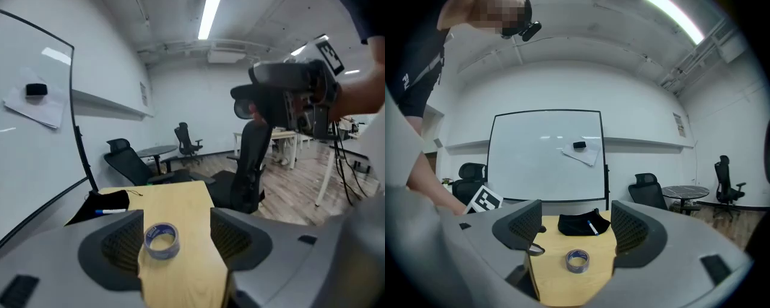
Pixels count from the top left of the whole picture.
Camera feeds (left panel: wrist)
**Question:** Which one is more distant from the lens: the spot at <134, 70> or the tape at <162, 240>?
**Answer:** the spot at <134, 70>

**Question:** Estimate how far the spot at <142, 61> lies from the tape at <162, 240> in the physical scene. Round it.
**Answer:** 11 ft

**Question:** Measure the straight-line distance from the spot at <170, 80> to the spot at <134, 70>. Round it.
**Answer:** 4 ft

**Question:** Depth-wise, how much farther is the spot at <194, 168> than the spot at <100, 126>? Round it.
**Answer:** 5 ft

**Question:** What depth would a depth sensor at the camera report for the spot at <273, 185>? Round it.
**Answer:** 5 ft

